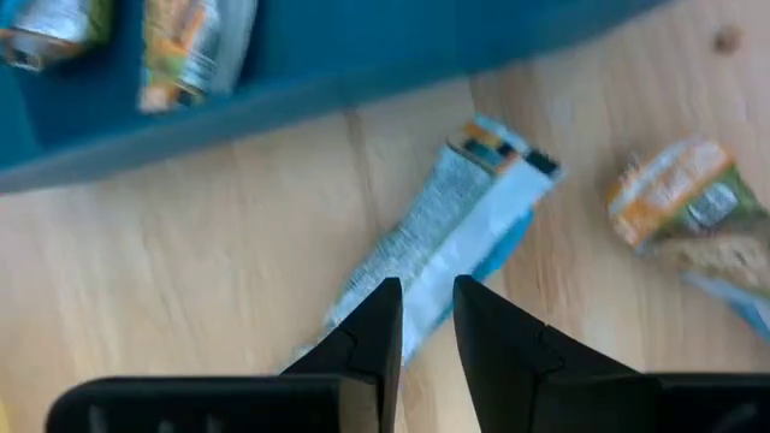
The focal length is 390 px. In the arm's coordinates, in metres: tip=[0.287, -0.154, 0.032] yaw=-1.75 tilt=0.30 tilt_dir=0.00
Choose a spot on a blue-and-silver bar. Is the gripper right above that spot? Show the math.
Blue-and-silver bar: at (448, 241)
Going straight down, the gripper lands at: (422, 276)
Offset right in the image ~ 0.008 m
Offset up in the image ~ 0.012 m
Image right, in the arm's axes = (cos(yaw), sin(yaw)) = (cos(-1.75), sin(-1.75)) = (-0.178, -0.984)
Image up, in the arm's axes = (-sin(yaw), cos(yaw)) = (0.984, -0.178)
Move = offset right * image right + offset up * image up = 0.008 * (-0.178, -0.984) + 0.012 * (0.984, -0.178) = (0.010, -0.010) m
Target = tip + move = (0.287, -0.154) + (0.010, -0.010) = (0.297, -0.164) m
Length of the move = sqrt(0.010**2 + (-0.010)**2) = 0.014 m
Lined up (within 0.02 m)? 0.014 < 0.02, so yes
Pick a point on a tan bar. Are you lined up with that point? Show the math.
Tan bar: at (727, 259)
Going straight down, the gripper lands at: (422, 276)
Offset right in the image ~ 0.088 m
Offset up in the image ~ 0.008 m
Image right, in the arm's axes = (cos(yaw), sin(yaw)) = (cos(-1.75), sin(-1.75)) = (-0.178, -0.984)
Image up, in the arm's axes = (-sin(yaw), cos(yaw)) = (0.984, -0.178)
Move = offset right * image right + offset up * image up = 0.088 * (-0.178, -0.984) + 0.008 * (0.984, -0.178) = (-0.008, -0.088) m
Target = tip + move = (0.287, -0.154) + (-0.008, -0.088) = (0.279, -0.242) m
Length of the move = sqrt((-0.008)**2 + (-0.088)**2) = 0.088 m
Lined up (within 0.02 m)? 0.088 >= 0.02, so no
